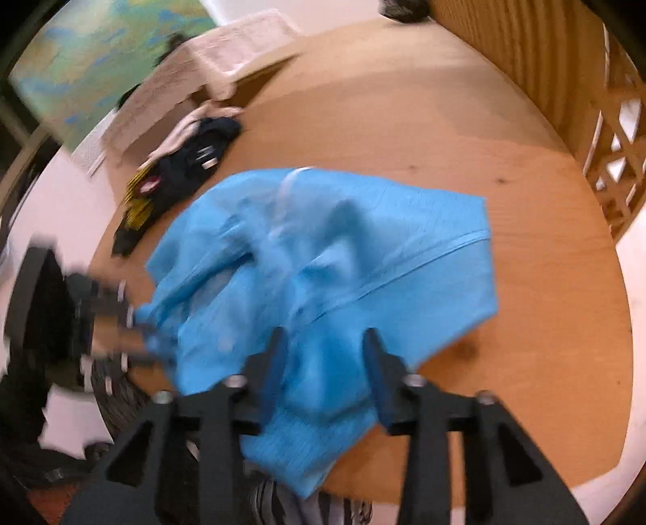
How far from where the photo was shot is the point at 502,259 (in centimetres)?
16.3

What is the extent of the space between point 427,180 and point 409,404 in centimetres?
21.9

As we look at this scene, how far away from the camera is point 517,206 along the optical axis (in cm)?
17.3

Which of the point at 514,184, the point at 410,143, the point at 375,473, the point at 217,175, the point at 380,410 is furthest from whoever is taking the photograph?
the point at 217,175

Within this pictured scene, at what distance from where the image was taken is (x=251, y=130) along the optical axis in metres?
0.465

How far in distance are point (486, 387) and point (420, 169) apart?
0.704ft

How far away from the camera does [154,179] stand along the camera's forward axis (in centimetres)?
43.0

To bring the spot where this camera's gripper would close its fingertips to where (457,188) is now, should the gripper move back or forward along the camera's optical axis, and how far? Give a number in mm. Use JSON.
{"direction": "forward", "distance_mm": 78}

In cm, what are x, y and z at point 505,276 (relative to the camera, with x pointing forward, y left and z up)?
(15.6, -14.3, -0.7)

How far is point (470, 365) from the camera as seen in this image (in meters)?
0.141

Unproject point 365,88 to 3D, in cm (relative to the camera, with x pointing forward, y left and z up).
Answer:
(37.2, -7.9, 33.6)

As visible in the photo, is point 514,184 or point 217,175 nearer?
point 514,184

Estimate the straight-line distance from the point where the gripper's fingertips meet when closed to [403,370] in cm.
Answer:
5.2

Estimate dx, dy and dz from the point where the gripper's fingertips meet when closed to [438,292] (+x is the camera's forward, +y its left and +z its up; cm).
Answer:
(1.1, -6.9, 2.2)

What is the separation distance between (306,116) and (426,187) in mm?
295

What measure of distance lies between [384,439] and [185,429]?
0.444ft

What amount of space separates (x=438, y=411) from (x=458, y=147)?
275mm

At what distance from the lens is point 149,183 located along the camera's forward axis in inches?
16.96

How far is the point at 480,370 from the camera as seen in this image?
137 millimetres

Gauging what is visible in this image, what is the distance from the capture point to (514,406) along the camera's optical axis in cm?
11.3

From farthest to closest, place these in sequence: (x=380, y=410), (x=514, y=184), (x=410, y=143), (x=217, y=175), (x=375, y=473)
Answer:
(x=217, y=175) > (x=410, y=143) > (x=514, y=184) > (x=375, y=473) > (x=380, y=410)

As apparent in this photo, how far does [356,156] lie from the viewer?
11.12 inches

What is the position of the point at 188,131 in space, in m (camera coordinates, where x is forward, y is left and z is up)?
(0.429, 0.298, 0.303)

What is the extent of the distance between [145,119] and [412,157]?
0.868 metres

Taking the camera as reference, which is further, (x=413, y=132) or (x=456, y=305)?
(x=413, y=132)

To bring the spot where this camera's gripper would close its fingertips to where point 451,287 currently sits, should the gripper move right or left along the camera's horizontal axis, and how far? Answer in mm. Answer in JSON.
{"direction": "right", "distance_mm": 77}

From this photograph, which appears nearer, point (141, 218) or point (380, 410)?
point (380, 410)
